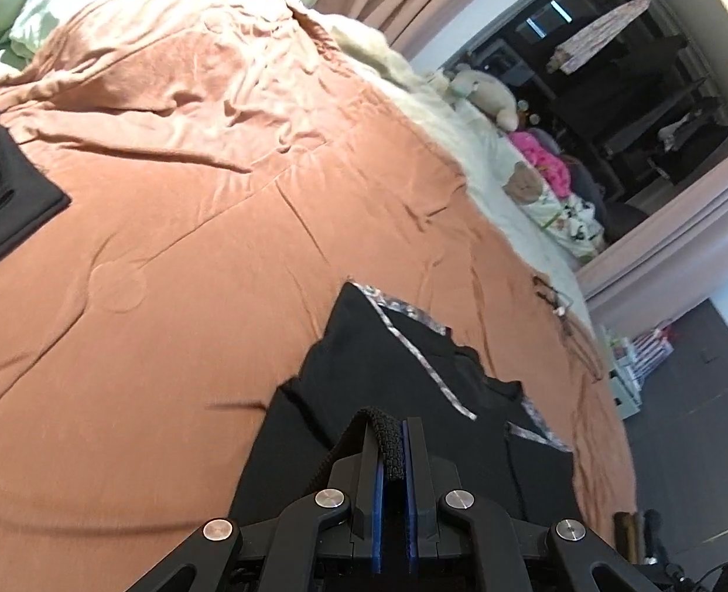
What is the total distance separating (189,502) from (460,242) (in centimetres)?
67.4

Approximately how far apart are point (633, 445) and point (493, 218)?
4.773 ft

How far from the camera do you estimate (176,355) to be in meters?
0.25

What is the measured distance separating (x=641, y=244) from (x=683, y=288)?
463 mm

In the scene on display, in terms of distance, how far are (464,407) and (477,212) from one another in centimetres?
63.1

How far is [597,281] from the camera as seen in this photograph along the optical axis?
1501 millimetres

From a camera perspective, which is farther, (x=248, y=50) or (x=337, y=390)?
(x=248, y=50)

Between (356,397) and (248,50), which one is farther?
(248,50)

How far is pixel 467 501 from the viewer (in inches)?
2.73

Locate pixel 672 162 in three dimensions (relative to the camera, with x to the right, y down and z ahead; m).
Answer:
(1.737, -0.842, 1.400)

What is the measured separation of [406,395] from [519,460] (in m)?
0.22

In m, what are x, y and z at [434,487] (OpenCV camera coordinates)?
(0.017, 0.047, 0.078)

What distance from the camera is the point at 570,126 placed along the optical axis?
1.52 metres

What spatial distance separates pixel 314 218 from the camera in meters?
0.48

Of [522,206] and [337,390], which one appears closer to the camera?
[337,390]

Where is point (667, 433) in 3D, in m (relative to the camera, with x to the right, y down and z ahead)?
(1.527, 0.654, 1.231)

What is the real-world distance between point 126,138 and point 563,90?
222.6 cm

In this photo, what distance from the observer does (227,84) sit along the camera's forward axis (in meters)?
0.45

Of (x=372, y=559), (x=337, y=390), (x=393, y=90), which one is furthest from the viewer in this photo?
(x=393, y=90)

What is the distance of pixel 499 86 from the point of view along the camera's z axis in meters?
1.36

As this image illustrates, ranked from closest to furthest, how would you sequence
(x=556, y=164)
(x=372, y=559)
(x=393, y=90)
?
(x=372, y=559)
(x=393, y=90)
(x=556, y=164)

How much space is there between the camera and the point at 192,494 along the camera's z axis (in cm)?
19.2

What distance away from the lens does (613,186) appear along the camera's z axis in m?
2.10
